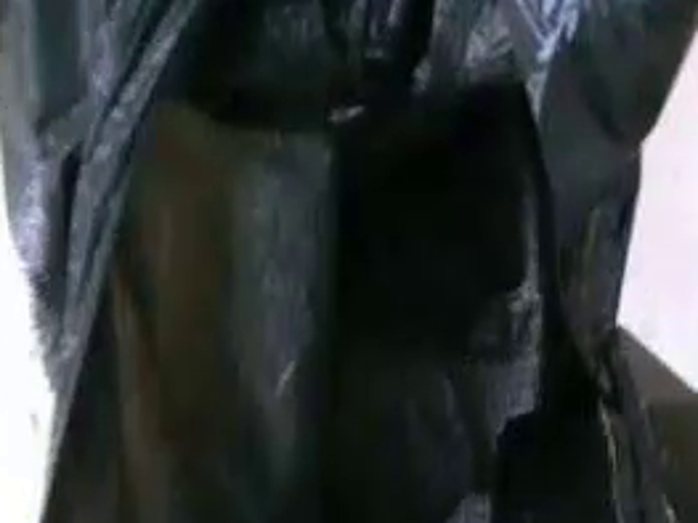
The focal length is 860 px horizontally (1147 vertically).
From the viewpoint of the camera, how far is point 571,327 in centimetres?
11.9

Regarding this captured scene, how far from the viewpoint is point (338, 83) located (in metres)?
0.126

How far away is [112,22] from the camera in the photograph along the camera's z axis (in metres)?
0.120

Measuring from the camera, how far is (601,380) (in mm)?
121

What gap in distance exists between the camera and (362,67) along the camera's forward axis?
0.124 meters

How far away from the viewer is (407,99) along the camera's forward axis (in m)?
0.125
